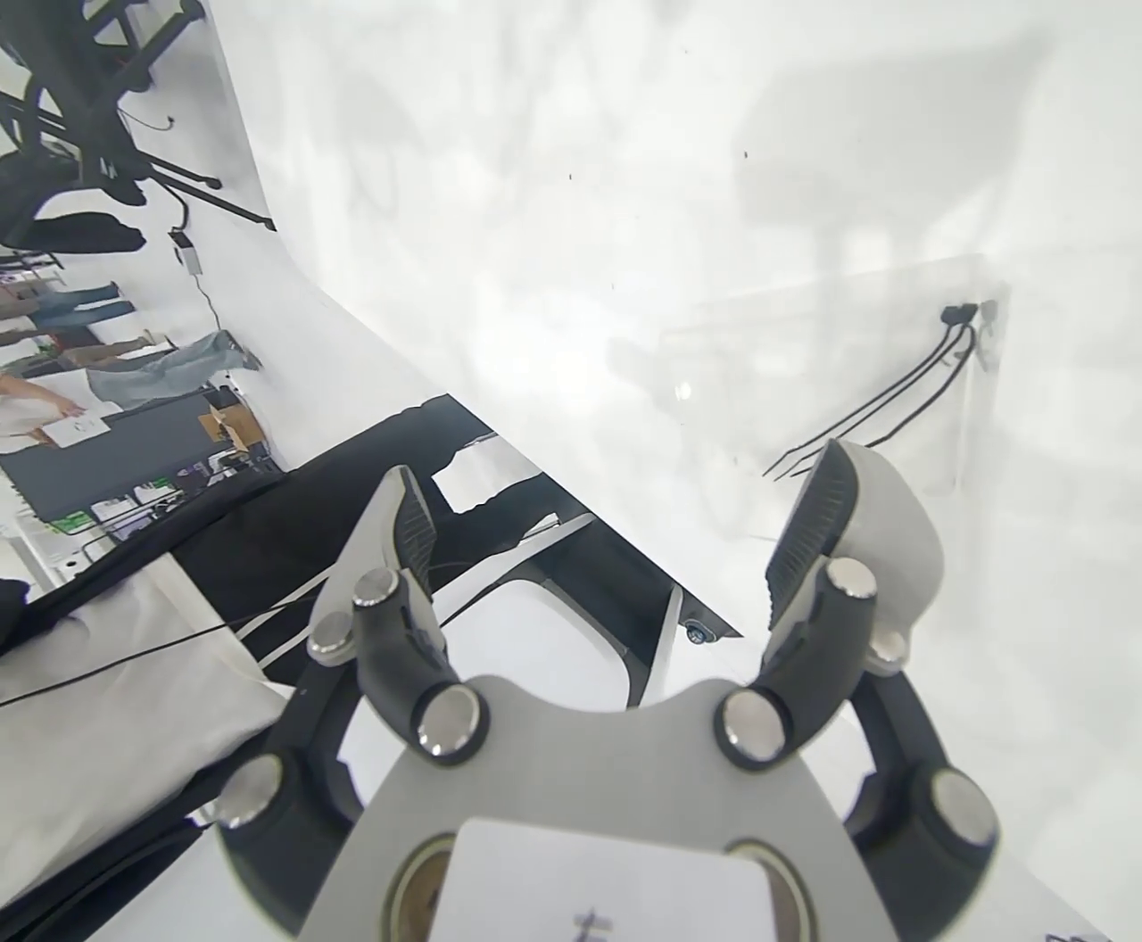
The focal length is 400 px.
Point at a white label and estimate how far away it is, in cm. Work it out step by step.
Position in the image: (517, 881)
Edges: (445, 880), (766, 880)
Size in the image = 766 - 445 = 321 px
Real size ≈ 3.6 cm
Depth = focal length · real size / size in the image = 400 · 3.6 / 321 = 4.5 cm
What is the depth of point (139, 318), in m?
3.358
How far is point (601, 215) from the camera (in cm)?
17.4
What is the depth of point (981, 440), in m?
0.136
